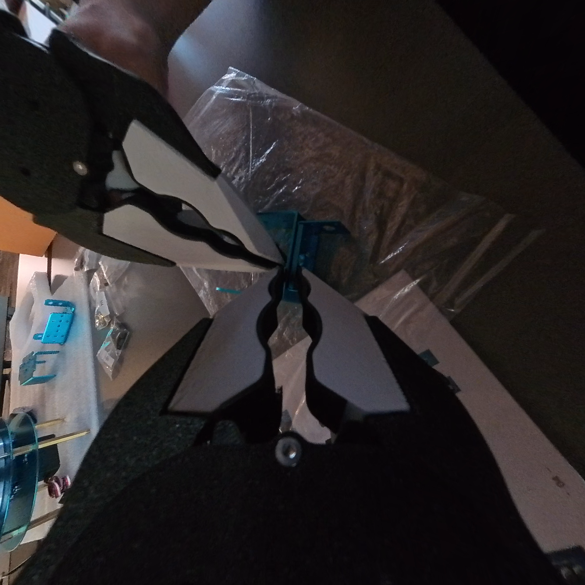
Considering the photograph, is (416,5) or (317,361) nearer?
(317,361)

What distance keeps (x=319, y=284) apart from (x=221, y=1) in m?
0.36

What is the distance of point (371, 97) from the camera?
0.536 ft

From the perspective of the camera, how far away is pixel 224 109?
241 millimetres

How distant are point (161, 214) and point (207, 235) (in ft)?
0.09

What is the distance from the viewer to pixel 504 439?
10.8 centimetres

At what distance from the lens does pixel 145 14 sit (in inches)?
6.14

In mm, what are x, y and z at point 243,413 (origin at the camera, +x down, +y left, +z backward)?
(34, 13, -68)

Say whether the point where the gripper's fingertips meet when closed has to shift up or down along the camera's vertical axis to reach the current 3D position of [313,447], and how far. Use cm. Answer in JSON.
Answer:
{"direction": "down", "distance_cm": 4.8}

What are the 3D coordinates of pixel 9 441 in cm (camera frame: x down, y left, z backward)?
(13.7, 26.0, -22.6)

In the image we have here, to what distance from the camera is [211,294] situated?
0.21m

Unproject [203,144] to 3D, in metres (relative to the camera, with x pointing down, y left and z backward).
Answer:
(-0.151, 0.090, -0.249)

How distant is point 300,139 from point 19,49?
0.15m

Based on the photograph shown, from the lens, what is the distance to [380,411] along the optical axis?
0.207 feet

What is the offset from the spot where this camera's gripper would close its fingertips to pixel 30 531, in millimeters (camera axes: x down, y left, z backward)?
(309, 323, -150)

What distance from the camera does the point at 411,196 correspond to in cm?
14.2

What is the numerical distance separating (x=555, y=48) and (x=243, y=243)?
16.1 centimetres

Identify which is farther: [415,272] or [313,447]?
[415,272]

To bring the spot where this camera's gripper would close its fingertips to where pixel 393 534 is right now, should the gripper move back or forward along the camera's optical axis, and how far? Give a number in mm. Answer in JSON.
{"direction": "back", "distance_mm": 112}

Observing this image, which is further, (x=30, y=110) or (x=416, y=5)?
(x=416, y=5)

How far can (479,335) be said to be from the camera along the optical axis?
4.63 inches

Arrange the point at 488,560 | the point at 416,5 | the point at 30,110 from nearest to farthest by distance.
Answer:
the point at 488,560 → the point at 30,110 → the point at 416,5

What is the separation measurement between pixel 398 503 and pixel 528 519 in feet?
0.36

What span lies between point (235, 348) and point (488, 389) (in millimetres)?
117

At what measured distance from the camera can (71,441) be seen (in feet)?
0.95

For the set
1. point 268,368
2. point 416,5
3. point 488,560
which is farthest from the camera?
point 416,5

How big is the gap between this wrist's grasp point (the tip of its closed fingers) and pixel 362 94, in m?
0.13
